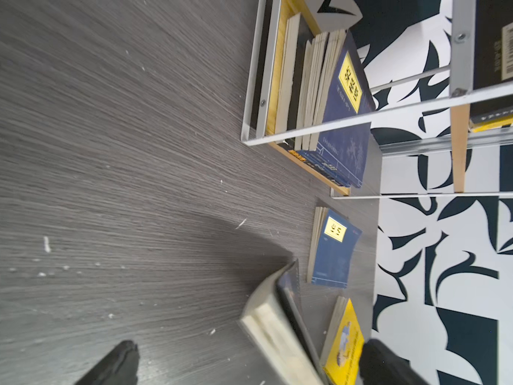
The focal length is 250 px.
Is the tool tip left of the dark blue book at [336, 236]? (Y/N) Y
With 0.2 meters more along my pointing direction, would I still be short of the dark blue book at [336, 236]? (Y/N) Y
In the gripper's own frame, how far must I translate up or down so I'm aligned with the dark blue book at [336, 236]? down: 0.173 meters
